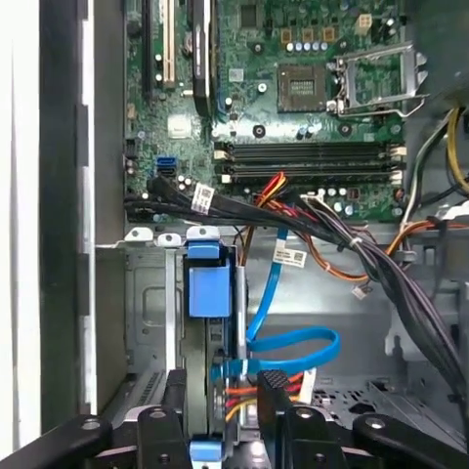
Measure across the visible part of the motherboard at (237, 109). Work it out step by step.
True span ≈ 23.5 cm
Edge pixels: (127, 108), (402, 111)
Span in the image = √((402 − 127)² + (111 − 108)²) = 275 px
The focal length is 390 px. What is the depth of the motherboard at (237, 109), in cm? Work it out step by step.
Distance from the camera = focal length × true span / span in the image = 390 × 23.5 / 275 = 33.3 cm
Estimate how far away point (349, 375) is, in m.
0.351
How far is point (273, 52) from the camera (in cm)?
34.3
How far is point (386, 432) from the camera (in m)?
0.103
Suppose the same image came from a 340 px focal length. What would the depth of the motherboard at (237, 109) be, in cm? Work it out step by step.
Distance from the camera = focal length × true span / span in the image = 340 × 23.5 / 275 = 29.1 cm
